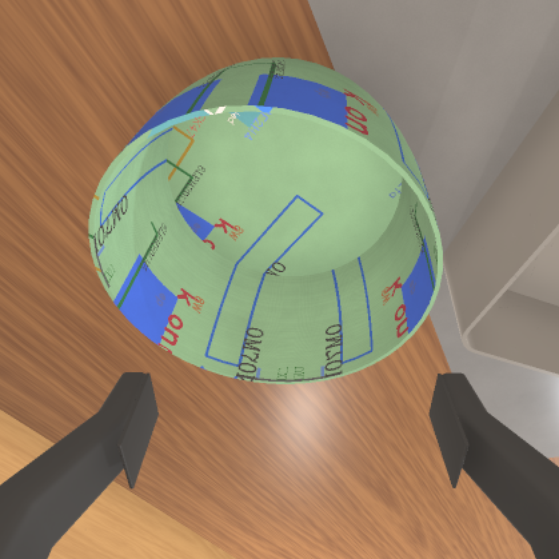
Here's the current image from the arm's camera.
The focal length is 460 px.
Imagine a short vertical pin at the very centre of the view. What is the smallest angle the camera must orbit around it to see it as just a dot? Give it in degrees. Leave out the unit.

41

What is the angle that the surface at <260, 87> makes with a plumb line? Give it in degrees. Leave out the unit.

1

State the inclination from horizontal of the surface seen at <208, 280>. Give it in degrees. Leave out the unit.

82

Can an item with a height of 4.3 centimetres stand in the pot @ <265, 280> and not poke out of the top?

yes

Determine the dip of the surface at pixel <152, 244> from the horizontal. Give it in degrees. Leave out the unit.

84

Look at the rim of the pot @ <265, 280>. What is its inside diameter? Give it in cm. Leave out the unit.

16.9

